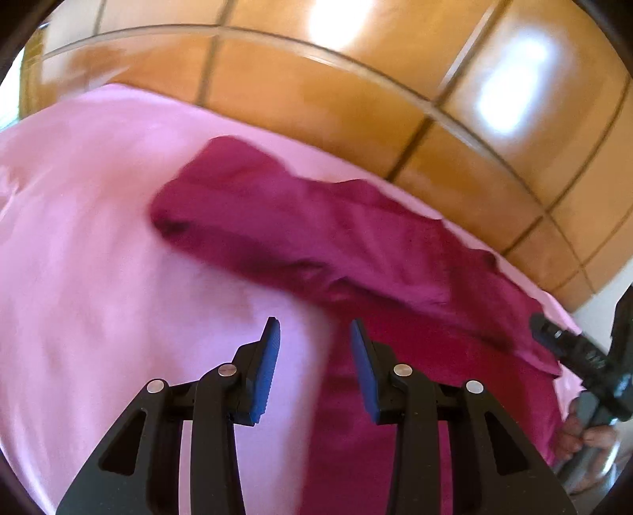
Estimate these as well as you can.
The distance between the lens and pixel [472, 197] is 44.0cm.
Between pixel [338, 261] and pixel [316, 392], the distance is 9.3cm.
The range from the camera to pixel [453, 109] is 32.1cm.
